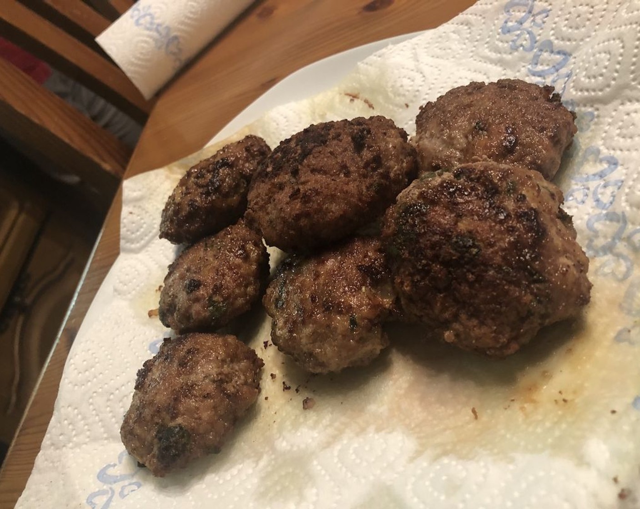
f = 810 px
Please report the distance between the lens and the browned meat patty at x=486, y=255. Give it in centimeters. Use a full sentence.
The distance from the camera to the browned meat patty at x=486, y=255 is 29.9 cm.

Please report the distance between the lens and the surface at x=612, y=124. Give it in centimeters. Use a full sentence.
The distance from the camera to the surface at x=612, y=124 is 34.5 cm.

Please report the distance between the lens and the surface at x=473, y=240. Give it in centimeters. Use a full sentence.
The distance from the camera to the surface at x=473, y=240 is 30.1 cm.

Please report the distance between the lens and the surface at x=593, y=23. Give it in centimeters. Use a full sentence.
The distance from the camera to the surface at x=593, y=23 is 36.5 cm.

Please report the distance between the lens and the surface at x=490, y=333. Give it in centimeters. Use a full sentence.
The distance from the camera to the surface at x=490, y=333 is 30.1 cm.

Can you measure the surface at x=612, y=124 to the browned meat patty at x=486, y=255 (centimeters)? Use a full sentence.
The Euclidean distance from the surface at x=612, y=124 to the browned meat patty at x=486, y=255 measures 9.6 cm.

